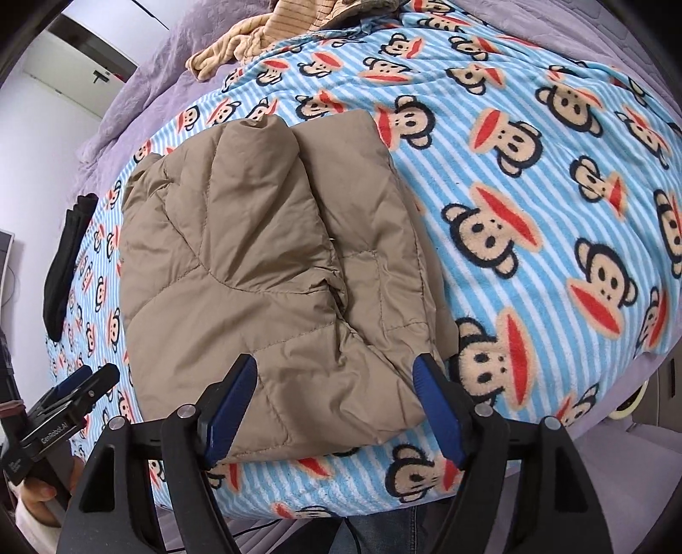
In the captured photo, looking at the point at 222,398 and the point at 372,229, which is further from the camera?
the point at 372,229

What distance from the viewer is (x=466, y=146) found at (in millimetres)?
199

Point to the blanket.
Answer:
[554,212]

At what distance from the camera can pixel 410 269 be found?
14.9cm

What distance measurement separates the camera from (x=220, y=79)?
1.387ft

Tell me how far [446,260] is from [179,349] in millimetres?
212

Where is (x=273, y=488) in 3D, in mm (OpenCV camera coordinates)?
(-57, 184, 187)

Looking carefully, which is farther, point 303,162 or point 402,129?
point 402,129

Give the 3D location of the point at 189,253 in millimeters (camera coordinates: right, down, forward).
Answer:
(-109, -28, 174)

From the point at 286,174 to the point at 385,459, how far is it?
0.226 meters

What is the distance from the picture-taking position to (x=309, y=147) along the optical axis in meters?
0.175

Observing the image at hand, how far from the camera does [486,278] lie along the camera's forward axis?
0.575 ft

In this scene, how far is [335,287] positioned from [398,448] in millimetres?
135

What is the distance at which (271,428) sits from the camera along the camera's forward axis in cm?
14.2

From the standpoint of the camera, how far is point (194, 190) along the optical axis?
171 mm

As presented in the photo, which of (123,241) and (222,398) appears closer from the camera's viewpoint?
(222,398)

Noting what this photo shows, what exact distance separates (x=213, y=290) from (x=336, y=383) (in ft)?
0.331

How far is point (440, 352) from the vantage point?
16.2 cm
